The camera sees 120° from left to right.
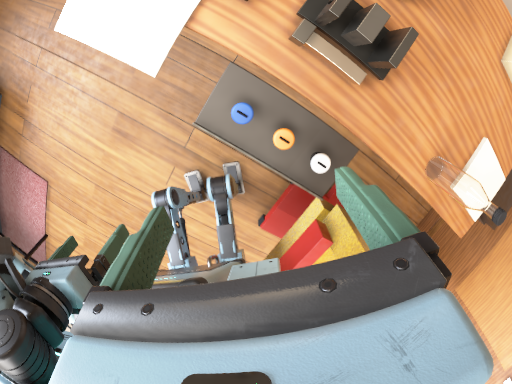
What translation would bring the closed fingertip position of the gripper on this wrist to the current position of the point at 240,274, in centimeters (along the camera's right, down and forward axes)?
(-2.6, 15.5, 30.3)

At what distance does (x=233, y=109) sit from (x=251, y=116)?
0.112ft

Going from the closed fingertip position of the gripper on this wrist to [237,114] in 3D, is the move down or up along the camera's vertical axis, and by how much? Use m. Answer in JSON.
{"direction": "up", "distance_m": 0.142}

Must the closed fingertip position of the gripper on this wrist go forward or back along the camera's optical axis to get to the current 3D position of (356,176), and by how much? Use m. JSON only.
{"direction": "back", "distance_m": 0.025}

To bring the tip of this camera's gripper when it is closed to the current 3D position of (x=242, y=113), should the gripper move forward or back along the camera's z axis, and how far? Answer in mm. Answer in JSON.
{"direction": "forward", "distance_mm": 259}

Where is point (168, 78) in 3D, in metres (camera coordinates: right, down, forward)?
(-0.446, -0.579, 1.099)

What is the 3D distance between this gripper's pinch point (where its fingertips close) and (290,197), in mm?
1193

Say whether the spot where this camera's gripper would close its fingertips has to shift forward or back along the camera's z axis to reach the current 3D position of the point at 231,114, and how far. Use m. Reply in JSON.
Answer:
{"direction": "forward", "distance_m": 0.264}

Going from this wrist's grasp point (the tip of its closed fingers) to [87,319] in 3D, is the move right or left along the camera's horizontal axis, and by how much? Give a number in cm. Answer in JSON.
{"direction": "left", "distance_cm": 5.0}

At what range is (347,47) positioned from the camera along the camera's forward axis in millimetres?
391

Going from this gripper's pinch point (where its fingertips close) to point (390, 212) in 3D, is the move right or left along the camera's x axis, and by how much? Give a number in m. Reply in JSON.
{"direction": "right", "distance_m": 0.061}

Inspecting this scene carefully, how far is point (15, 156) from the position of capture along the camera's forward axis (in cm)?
121.4

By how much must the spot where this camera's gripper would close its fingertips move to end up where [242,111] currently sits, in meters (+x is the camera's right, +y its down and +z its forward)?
(-0.020, -0.147, 0.260)

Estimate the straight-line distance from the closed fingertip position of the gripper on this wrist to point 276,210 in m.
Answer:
1.222

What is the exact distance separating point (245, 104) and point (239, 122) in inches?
1.35

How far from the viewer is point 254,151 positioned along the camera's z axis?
48.6 centimetres

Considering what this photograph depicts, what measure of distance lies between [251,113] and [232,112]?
1.32 inches

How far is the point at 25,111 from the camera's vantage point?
107.8 cm

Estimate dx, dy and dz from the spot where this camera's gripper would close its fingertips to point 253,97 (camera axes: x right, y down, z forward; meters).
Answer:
(-0.001, -0.183, 0.283)

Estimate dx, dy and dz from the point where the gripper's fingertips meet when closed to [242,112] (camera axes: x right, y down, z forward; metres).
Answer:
(-0.020, -0.145, 0.259)
